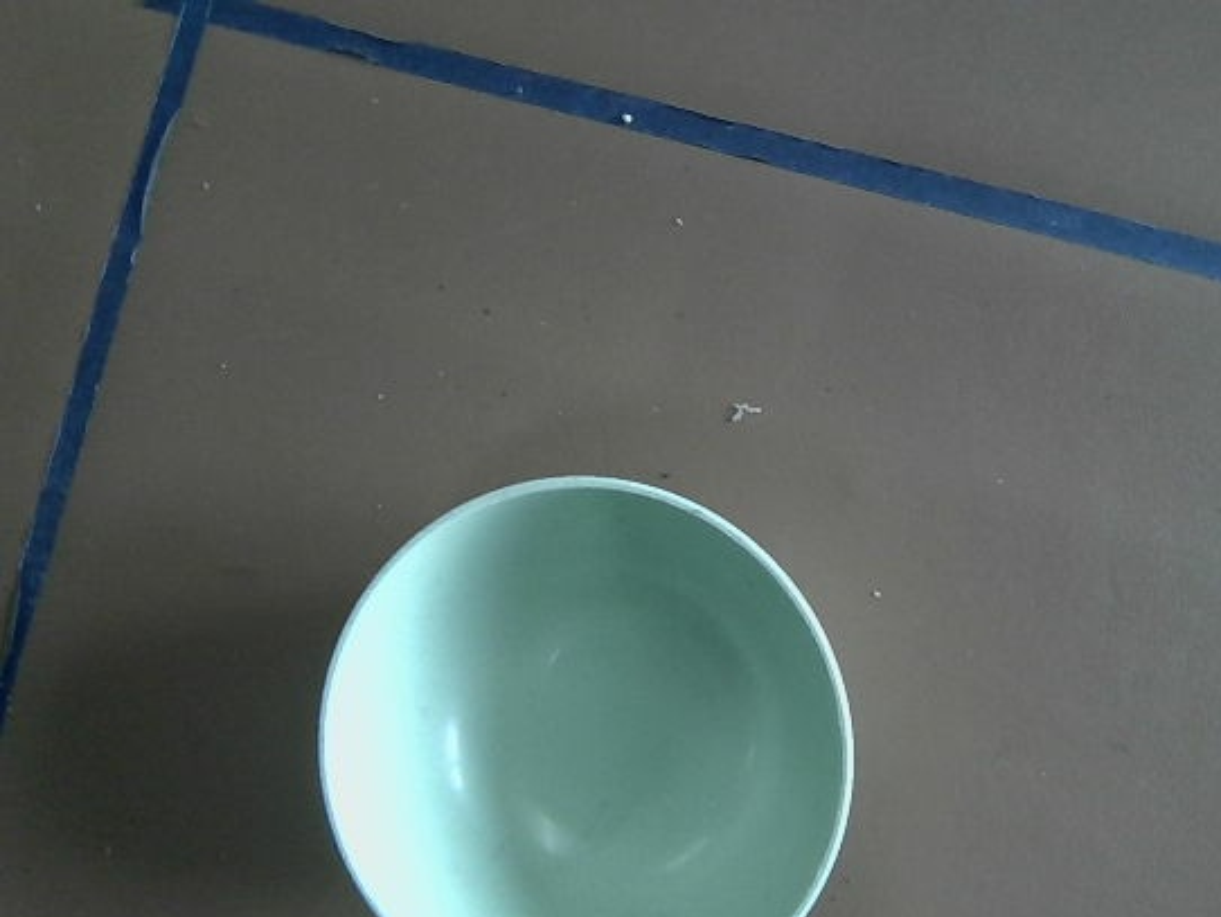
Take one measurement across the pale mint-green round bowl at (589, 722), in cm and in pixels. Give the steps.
Actual size ≈ 13.4 cm
Edges: (321, 751), (850, 751)
Size in the image = 850 - 321 = 529 px
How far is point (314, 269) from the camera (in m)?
0.326
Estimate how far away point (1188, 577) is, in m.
0.292
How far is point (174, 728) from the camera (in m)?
0.330
